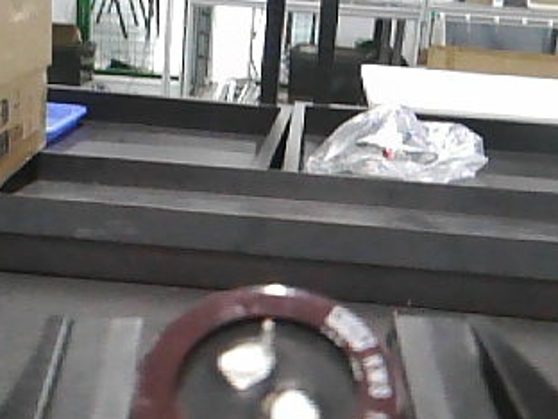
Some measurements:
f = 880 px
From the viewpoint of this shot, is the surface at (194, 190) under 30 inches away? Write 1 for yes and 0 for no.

0

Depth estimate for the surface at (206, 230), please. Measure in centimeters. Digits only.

80.8

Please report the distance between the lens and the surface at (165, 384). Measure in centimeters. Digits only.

9.2

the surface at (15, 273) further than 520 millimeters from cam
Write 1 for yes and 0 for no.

1

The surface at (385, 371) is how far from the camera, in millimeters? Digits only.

96

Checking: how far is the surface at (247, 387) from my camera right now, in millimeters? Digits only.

92

